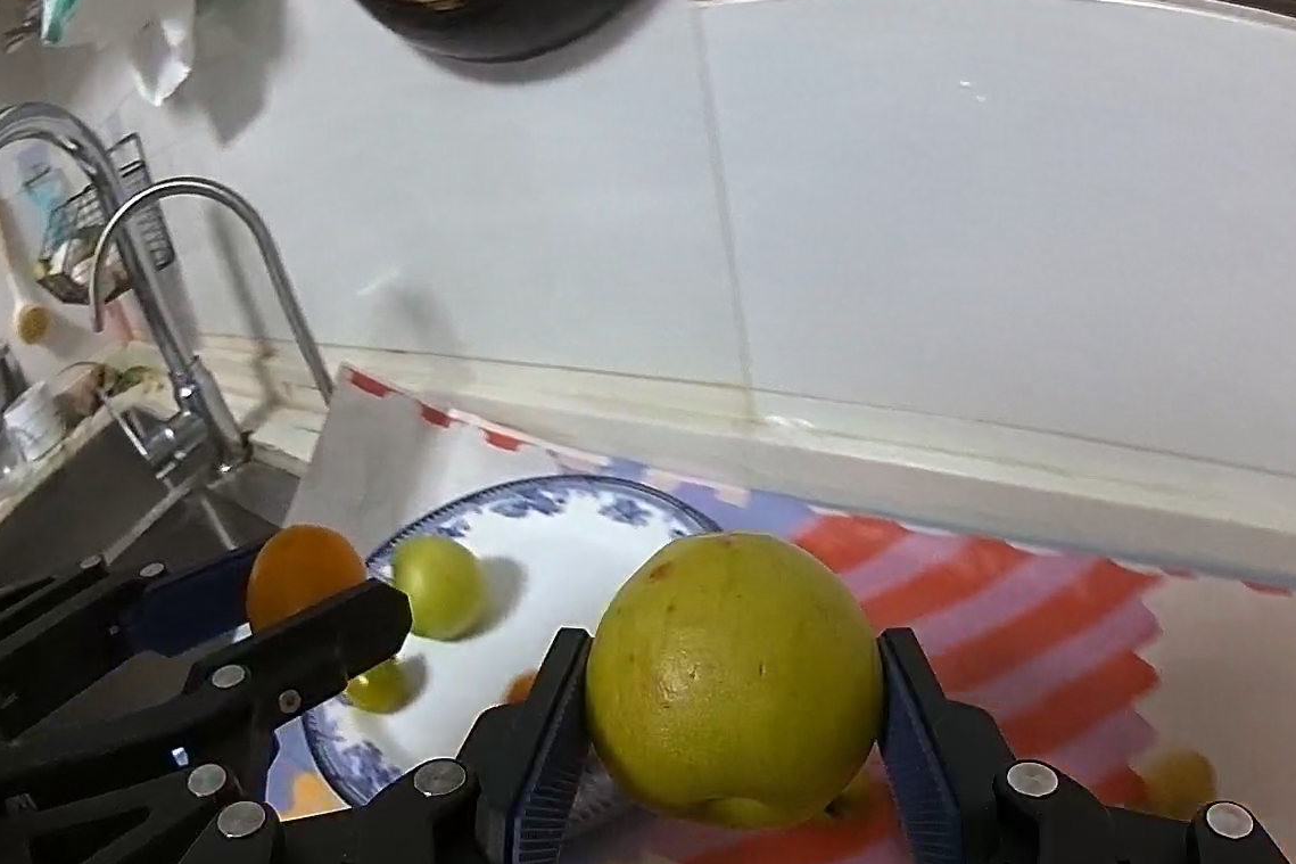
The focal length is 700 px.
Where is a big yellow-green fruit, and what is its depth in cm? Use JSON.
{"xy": [736, 681], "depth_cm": 9.5}
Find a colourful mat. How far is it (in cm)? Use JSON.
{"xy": [1294, 755], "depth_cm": 19.9}
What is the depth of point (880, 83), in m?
0.23
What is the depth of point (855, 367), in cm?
31.9
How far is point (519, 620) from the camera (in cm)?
32.4
